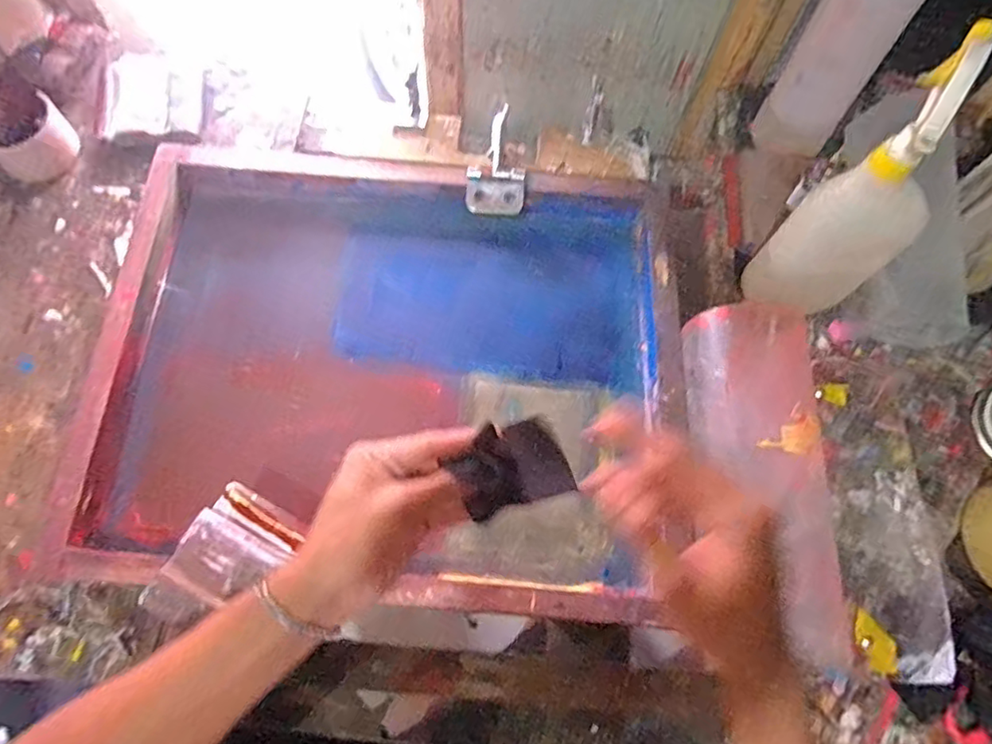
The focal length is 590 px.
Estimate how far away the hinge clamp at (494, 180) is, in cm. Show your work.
Edges: (504, 103), (503, 216)
Real size: about 12.2 cm
Apparent size = sqrt((504 - 503)^2 + (216 - 103)^2) = 113 px
Distance from the camera = focal length * real size / apparent size = 590 * 12.2 / 113 = 63.7 cm
